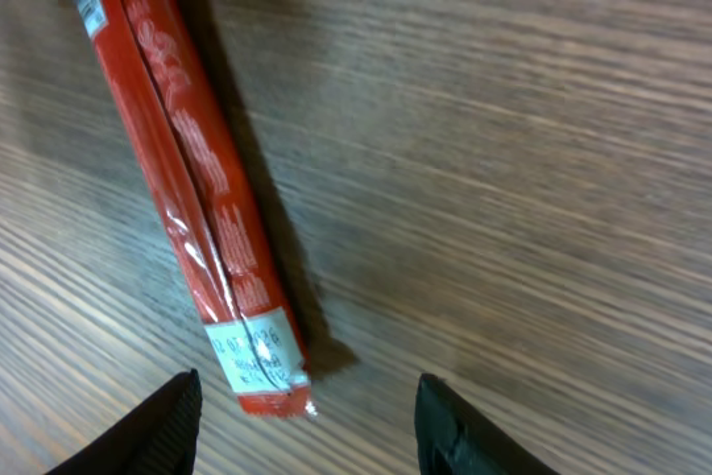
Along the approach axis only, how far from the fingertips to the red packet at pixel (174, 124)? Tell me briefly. 34 millimetres.
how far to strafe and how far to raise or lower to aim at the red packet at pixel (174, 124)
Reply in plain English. 32 millimetres left and 53 millimetres up in the end effector's frame.
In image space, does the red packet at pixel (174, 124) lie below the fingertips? No.
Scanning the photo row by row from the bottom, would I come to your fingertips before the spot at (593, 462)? No.
